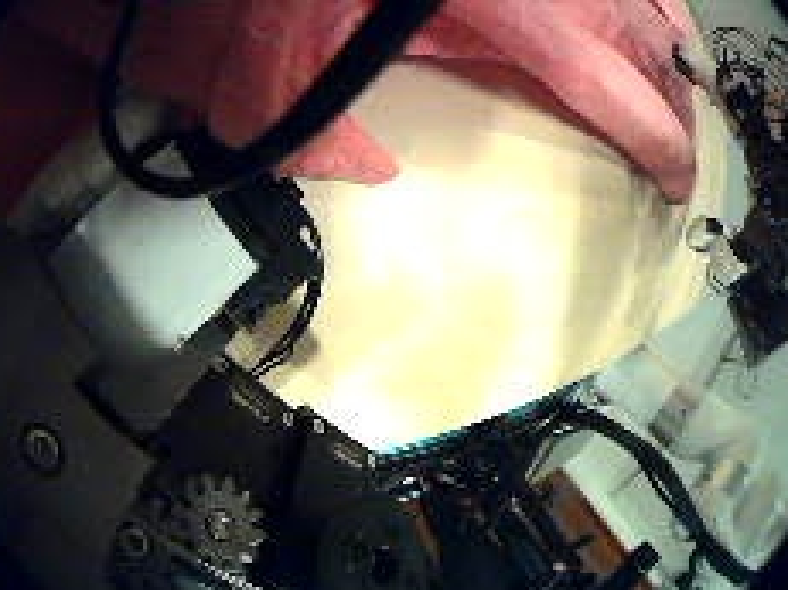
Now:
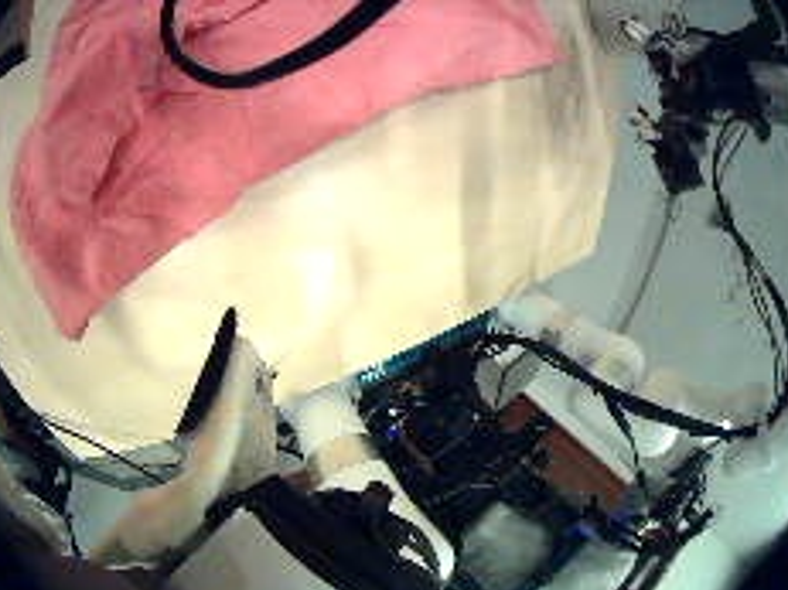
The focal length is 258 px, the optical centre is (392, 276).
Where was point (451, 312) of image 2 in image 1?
[549, 371]
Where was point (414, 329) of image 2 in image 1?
[480, 397]
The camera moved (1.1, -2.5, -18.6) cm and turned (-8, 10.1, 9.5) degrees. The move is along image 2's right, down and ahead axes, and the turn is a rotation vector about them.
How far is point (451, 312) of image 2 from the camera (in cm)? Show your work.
In image 1: (549, 371)
Lens distortion: too large to triangulate
Depth ~ 40.3 cm
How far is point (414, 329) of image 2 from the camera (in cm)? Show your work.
In image 1: (480, 397)
Lens distortion: too large to triangulate
Depth ~ 37.4 cm
